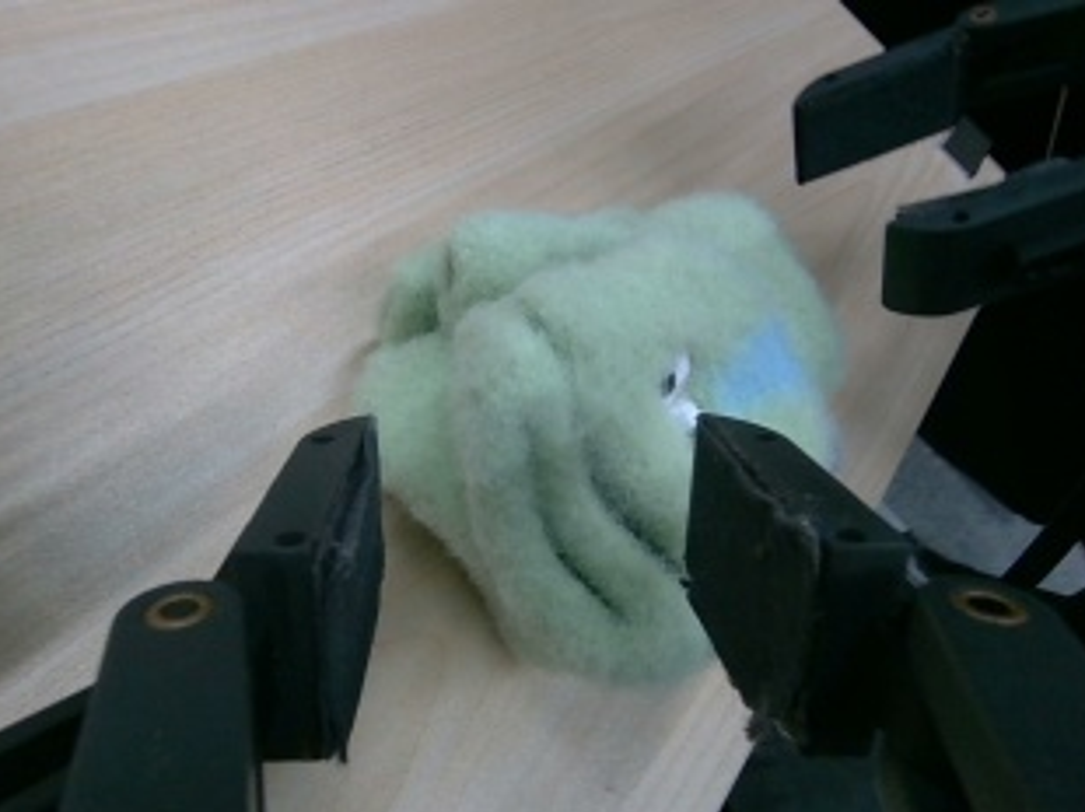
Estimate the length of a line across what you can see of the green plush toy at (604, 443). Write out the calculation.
Actual span: about 8.8 cm
Edge pixels: (586, 217), (624, 681)
Apparent span = sqrt((624 - 586)^2 + (681 - 217)^2) = 466 px
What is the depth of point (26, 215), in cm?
13.9
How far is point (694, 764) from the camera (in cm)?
14.8
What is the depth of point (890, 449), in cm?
22.3
